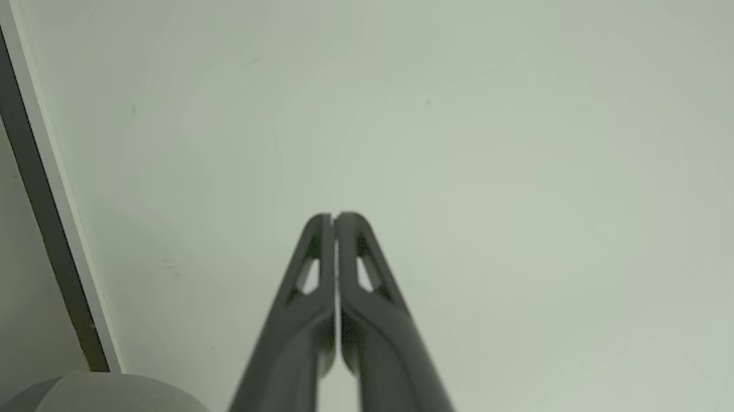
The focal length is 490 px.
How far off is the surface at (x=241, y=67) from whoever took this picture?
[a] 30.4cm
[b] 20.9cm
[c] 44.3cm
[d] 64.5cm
[d]
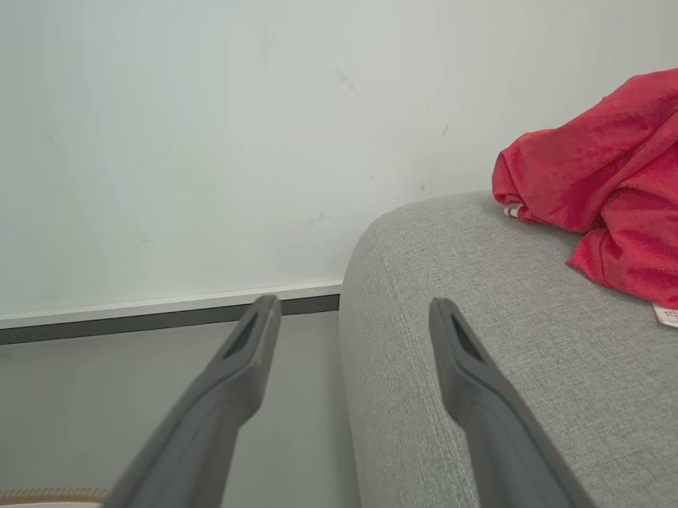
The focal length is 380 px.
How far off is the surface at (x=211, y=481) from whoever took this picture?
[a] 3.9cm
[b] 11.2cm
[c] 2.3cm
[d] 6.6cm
[d]
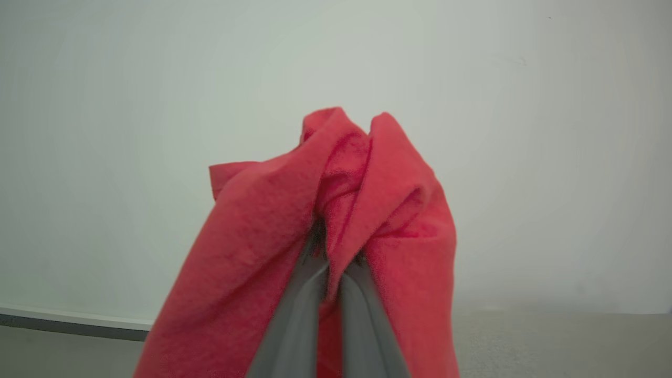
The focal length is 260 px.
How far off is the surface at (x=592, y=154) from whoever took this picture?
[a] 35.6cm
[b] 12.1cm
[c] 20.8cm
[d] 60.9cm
[d]
